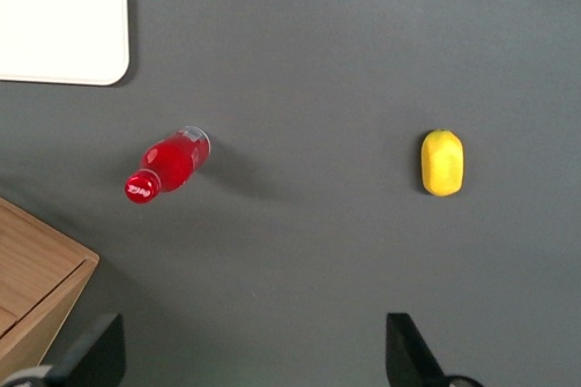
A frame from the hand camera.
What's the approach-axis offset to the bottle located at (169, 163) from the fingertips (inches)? Estimated 11.6 inches.
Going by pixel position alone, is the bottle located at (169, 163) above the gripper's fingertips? Yes.
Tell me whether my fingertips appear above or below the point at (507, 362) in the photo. In the photo, the fingertips are above the point at (507, 362).
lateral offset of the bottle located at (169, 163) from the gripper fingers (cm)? From here, 10.1 centimeters left.
